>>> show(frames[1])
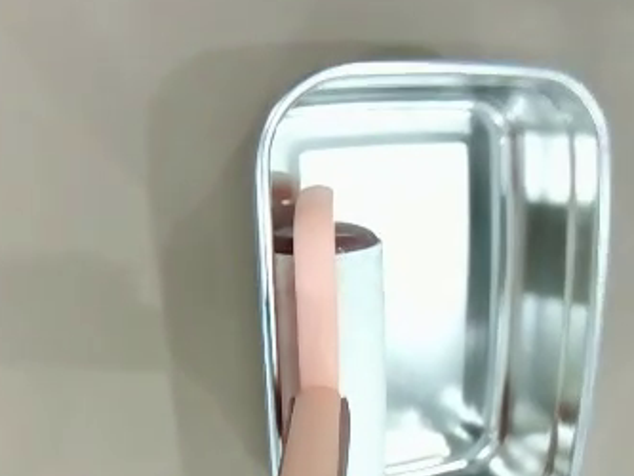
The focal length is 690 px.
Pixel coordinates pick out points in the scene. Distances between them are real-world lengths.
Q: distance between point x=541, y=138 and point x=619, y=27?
0.088 m

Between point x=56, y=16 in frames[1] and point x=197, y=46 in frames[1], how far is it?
0.052 m

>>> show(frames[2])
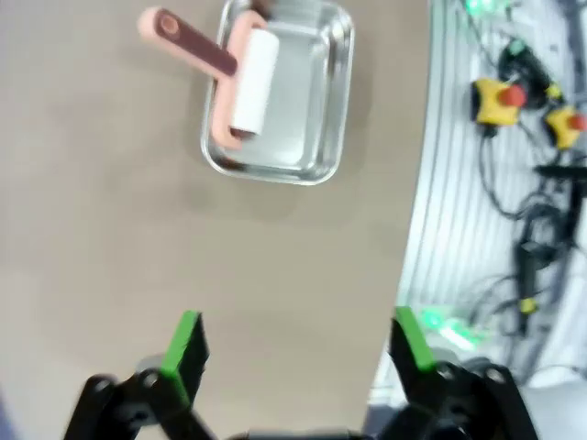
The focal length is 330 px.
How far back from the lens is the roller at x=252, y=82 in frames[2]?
0.285 m

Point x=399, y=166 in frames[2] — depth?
0.374 m

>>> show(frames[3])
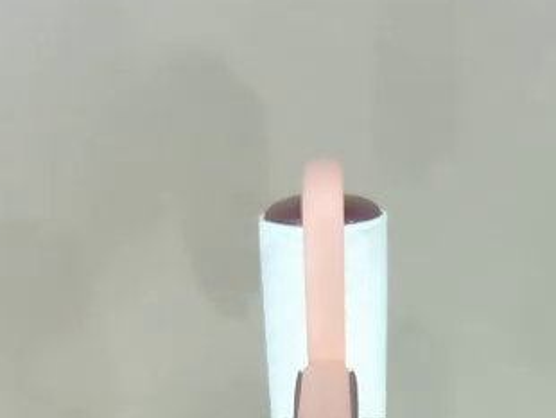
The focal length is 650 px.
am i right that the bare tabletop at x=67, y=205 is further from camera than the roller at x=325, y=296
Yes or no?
Yes

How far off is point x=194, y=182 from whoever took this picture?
0.373 m

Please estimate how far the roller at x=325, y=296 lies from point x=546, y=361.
0.284 m

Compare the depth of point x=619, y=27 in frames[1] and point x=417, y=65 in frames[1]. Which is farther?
Point x=619, y=27 in frames[1]

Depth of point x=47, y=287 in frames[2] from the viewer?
0.327 m

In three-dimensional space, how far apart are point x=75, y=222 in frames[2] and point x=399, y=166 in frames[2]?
0.380 m

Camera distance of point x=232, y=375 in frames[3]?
0.378 m

